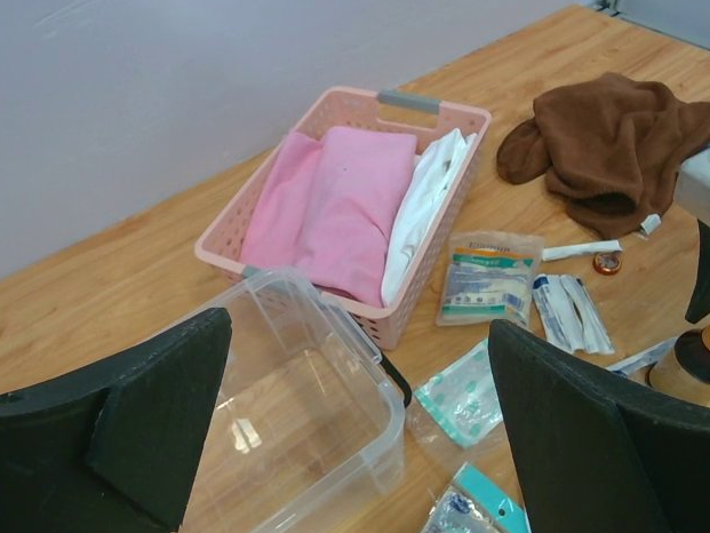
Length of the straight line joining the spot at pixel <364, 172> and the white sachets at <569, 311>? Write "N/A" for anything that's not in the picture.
0.241 meters
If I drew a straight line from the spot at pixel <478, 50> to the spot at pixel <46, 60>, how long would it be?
0.610 meters
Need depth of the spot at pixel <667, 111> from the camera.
0.522 meters
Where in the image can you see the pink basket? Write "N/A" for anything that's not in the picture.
<330, 101>
